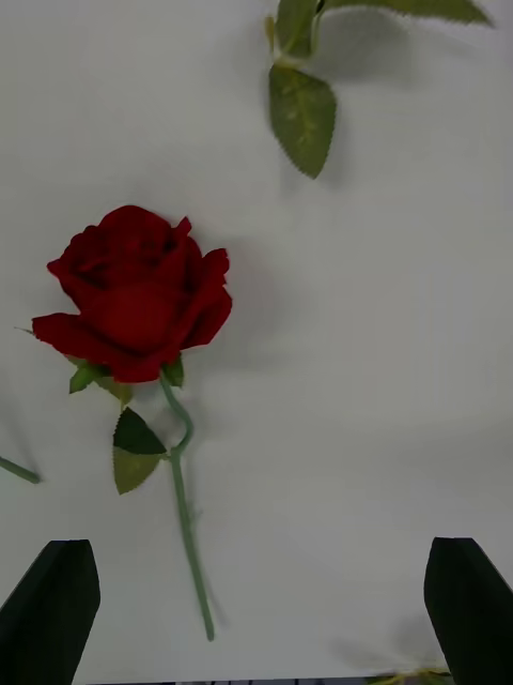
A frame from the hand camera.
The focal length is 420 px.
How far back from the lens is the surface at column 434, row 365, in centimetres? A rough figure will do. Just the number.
24
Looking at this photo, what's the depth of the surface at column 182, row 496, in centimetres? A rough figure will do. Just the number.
29
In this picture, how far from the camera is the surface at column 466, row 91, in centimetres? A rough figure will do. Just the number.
19
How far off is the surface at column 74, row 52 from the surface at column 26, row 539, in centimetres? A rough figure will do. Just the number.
33
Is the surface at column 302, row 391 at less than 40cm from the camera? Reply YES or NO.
YES
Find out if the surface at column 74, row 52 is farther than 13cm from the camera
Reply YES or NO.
YES
